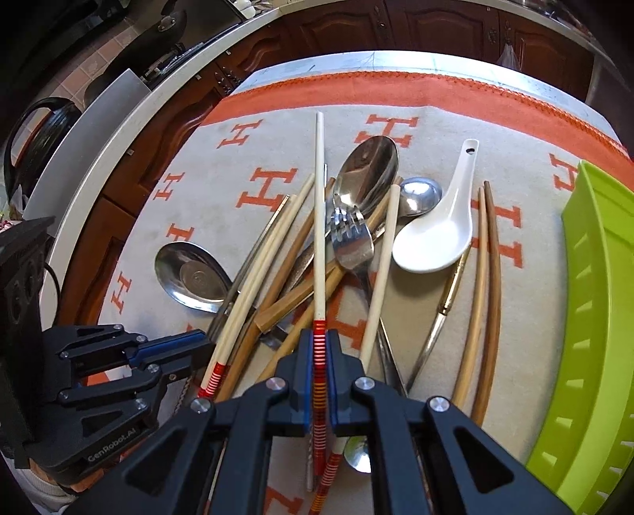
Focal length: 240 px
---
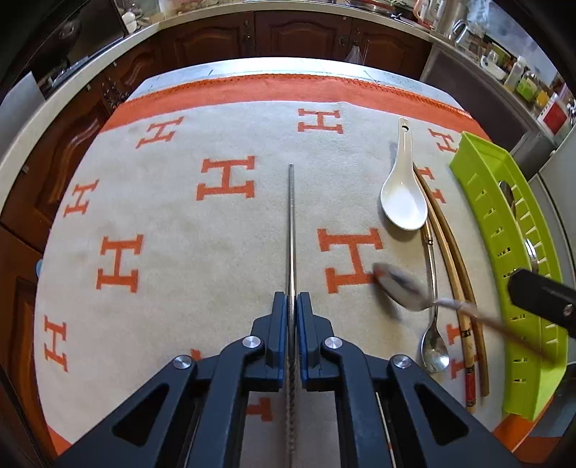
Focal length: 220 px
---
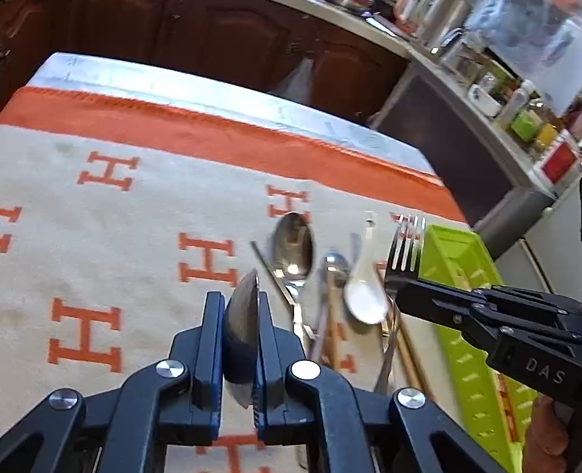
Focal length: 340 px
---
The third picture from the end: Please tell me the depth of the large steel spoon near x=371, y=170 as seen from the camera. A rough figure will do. Its depth is about 14 cm.
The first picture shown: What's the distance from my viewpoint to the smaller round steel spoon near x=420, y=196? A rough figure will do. Close to 14 cm.
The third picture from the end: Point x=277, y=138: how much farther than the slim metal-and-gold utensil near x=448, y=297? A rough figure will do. Something like 10 cm.
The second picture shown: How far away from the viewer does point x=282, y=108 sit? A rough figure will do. About 21 cm from the camera.
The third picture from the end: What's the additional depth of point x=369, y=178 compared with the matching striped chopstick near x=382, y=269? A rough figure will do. That's about 2 cm.
